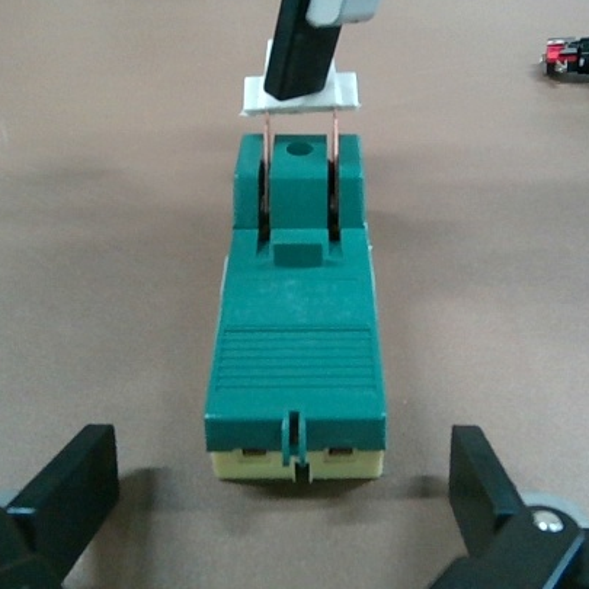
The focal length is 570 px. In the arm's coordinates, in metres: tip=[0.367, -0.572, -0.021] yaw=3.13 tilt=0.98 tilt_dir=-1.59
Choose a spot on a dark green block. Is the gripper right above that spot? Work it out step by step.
Dark green block: at (294, 343)
Where the gripper would land: (284, 459)
Error right in the image ~ 0.003 m
Error up in the image ~ 0.008 m
Image right, in the arm's axes = (cos(yaw), sin(yaw)) = (cos(3.13), sin(3.13)) = (-1.000, 0.012)
Image up, in the arm's axes = (-sin(yaw), cos(yaw)) = (-0.012, -1.000)
Move = error right * image right + error up * image up = 0.003 * (-1.000, 0.012) + 0.008 * (-0.012, -1.000) = (-0.003, -0.008) m
Target = tip + move = (0.367, -0.572) + (-0.003, -0.008) = (0.364, -0.580) m
Distance to move = sqrt((-0.003)**2 + (-0.008)**2) = 0.009 m
Lined up (within 0.02 m)? 0.009 < 0.02, so yes
